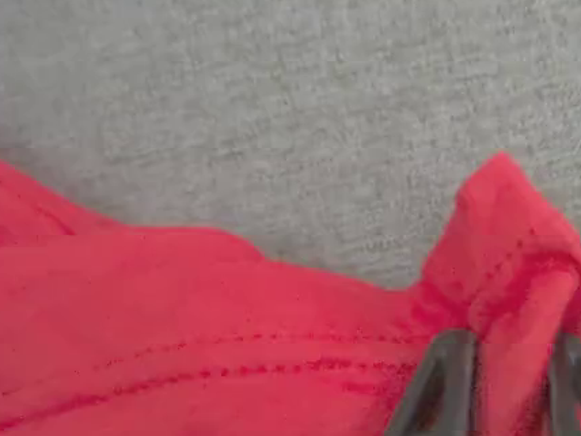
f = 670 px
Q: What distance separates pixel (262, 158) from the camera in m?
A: 0.144 metres
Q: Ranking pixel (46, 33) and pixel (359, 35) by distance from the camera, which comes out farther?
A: pixel (46, 33)
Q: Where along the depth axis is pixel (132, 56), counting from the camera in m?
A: 0.154 metres
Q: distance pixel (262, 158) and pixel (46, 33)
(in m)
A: 0.054 metres
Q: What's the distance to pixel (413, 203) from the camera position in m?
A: 0.132 metres
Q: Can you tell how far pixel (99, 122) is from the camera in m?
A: 0.158 metres
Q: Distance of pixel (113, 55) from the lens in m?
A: 0.156 metres
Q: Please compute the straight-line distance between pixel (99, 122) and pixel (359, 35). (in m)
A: 0.059 metres
